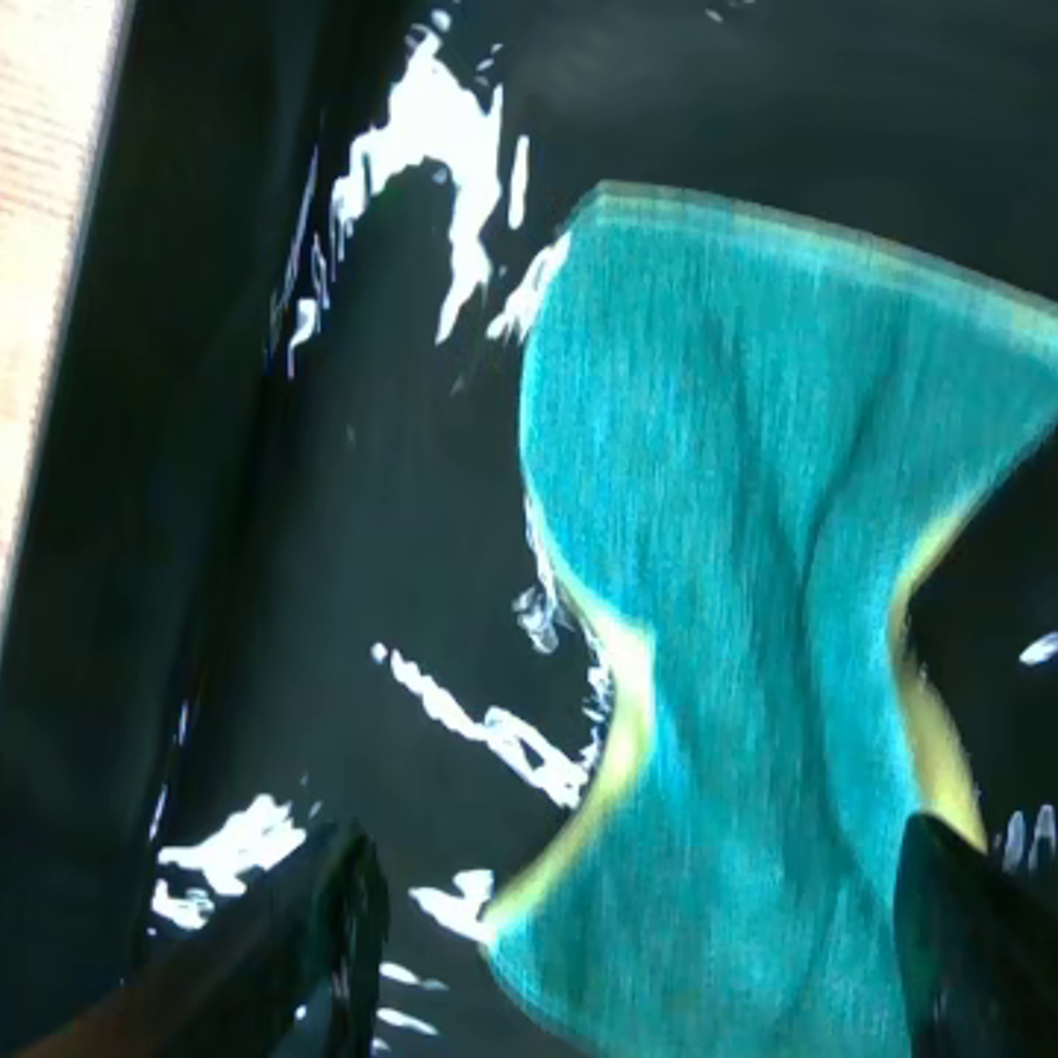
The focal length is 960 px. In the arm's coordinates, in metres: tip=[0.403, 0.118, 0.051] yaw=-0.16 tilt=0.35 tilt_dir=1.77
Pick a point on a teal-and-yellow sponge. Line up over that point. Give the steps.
Teal-and-yellow sponge: at (771, 592)
Spot straight below the gripper: (651, 791)
Error right in the image ≈ 0.013 m
Error up in the image ≈ 0.024 m
Image right, in the arm's axes = (cos(yaw), sin(yaw)) = (cos(-0.16), sin(-0.16)) = (0.987, -0.159)
Image up, in the arm's axes = (-sin(yaw), cos(yaw)) = (0.159, 0.987)
Move = error right × image right + error up × image up = 0.013 × (0.987, -0.159) + 0.024 × (0.159, 0.987) = (0.017, 0.022) m
New position = tip + move = (0.403, 0.118) + (0.017, 0.022) = (0.420, 0.140) m
Length of the move = √(0.017² + 0.022²) = 0.028 m
Lined up before moving (within 0.02 m)? 0.028 ≥ 0.02, so no
